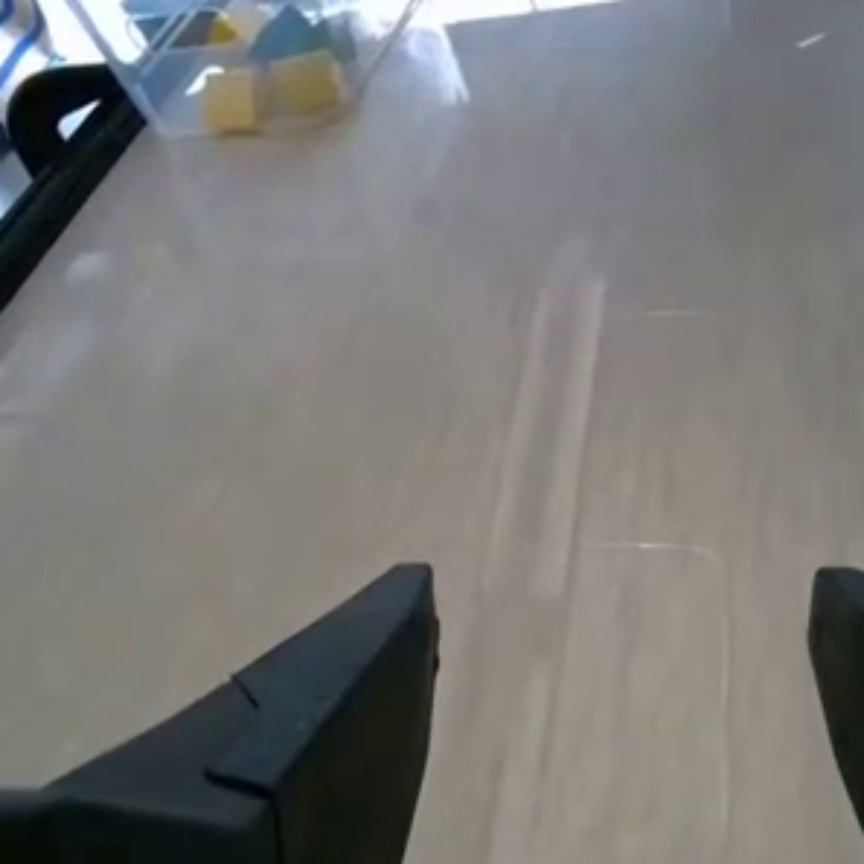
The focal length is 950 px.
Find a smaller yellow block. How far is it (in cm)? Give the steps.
Location: (306, 77)
Edges: (272, 92), (342, 74)
Size in pixels = sqrt((342 - 272)^2 + (92 - 74)^2) = 72 px
True size ≈ 3.8 cm
Distance = focal length * true size / size in pixels = 950 * 3.8 / 72 = 50.1 cm
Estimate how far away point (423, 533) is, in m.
0.303
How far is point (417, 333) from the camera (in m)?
0.366
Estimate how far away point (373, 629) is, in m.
0.086
